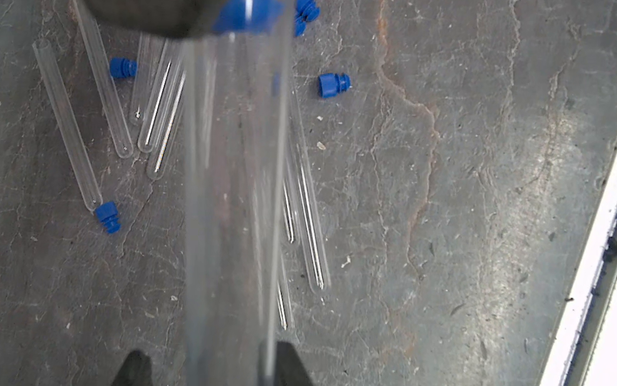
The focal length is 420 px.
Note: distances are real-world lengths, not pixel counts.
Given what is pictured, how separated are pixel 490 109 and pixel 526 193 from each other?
0.175 feet

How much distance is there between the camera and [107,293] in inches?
11.60

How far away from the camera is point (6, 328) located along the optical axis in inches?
11.49

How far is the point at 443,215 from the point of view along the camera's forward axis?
300 mm

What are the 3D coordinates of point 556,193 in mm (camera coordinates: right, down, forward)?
(143, -3, 301)

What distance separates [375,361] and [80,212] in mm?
228

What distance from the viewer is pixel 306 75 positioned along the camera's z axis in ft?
1.02

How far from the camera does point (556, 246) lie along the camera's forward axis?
0.30m

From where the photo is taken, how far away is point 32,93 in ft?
1.02

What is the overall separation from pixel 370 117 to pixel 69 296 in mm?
254

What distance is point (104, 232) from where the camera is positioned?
299 mm

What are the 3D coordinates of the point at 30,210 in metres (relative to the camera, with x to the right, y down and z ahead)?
(-0.224, 0.015, 0.301)

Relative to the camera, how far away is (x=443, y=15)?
0.31 meters

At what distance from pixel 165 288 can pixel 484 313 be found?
202 mm
